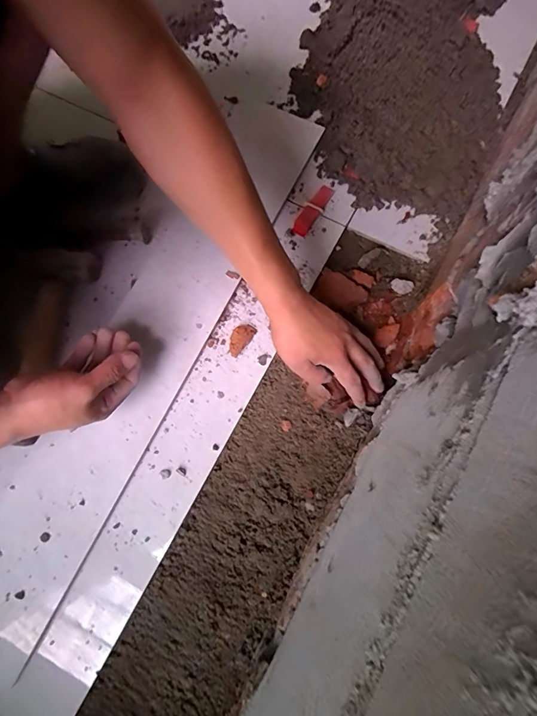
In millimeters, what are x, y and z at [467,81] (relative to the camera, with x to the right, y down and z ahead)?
(298, -414, 575)

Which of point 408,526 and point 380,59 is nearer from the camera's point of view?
point 408,526

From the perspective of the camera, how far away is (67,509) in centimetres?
45.7

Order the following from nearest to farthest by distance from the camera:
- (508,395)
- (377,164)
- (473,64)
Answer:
(508,395), (377,164), (473,64)

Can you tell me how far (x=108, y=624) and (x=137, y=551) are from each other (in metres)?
0.08

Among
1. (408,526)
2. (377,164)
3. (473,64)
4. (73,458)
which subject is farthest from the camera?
(473,64)

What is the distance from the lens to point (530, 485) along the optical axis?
0.419ft

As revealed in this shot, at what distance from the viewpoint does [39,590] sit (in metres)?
0.43

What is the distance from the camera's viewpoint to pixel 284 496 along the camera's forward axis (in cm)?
46.5

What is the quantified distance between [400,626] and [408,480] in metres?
0.09

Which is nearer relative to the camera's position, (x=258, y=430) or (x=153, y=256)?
(x=258, y=430)

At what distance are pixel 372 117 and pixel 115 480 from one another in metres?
0.61

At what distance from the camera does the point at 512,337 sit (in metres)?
0.19

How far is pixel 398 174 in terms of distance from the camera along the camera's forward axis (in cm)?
54.0

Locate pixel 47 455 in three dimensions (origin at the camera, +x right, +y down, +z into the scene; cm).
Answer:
(-27.3, 12.1, 47.5)

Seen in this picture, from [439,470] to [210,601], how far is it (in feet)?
1.18

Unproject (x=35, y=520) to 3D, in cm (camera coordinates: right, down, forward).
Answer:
(-27.5, 19.2, 45.5)

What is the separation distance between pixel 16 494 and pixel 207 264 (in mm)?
371

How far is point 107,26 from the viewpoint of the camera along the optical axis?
0.25m

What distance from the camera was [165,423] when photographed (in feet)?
1.60

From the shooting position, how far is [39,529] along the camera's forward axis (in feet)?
1.49

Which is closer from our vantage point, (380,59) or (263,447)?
(263,447)

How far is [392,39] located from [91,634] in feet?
2.91
